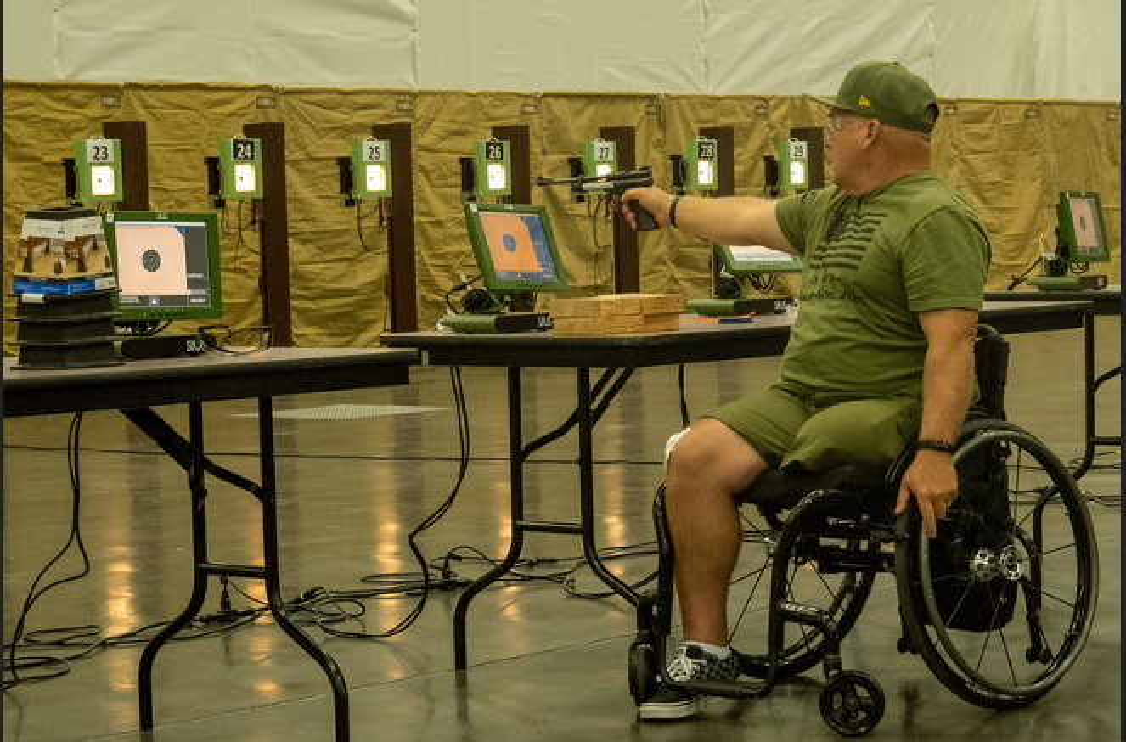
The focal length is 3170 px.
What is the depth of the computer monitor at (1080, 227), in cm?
1327.7
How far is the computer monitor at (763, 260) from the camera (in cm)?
1076.1
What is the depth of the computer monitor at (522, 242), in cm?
886.7
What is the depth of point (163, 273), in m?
7.641
